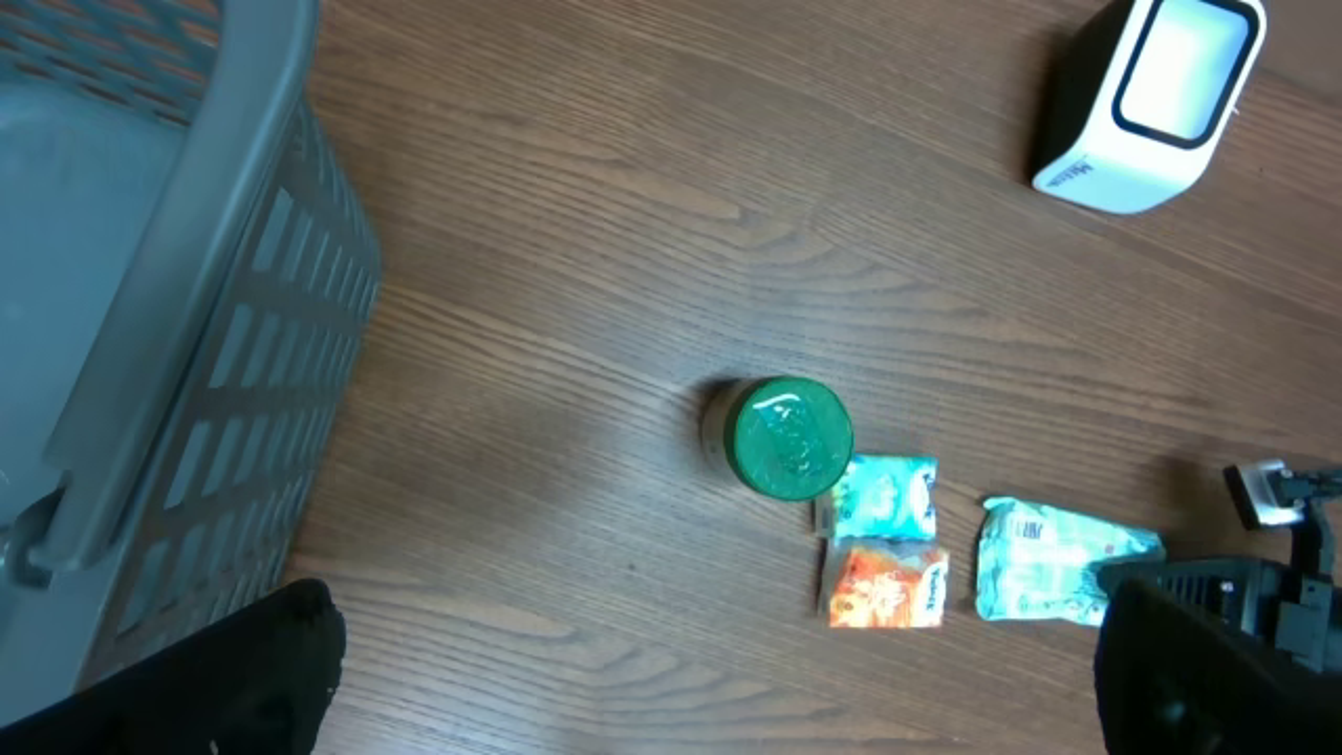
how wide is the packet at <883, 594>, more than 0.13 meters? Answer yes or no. no
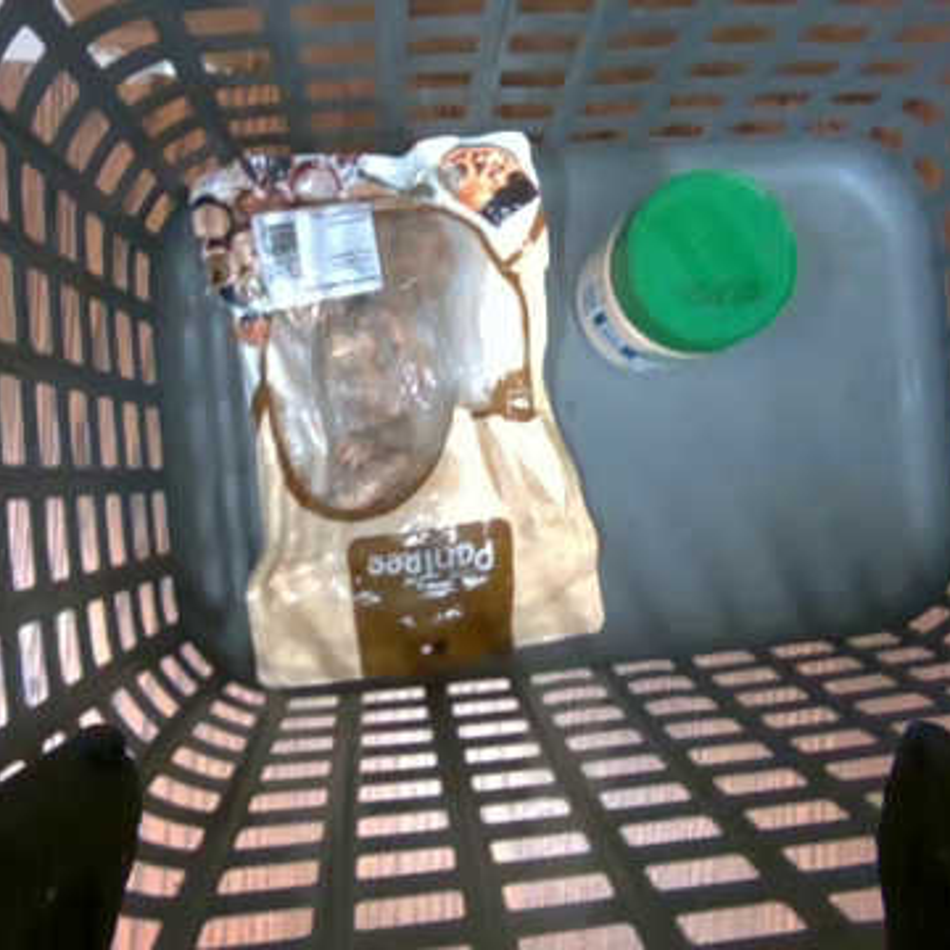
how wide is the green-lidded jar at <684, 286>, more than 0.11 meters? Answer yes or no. no
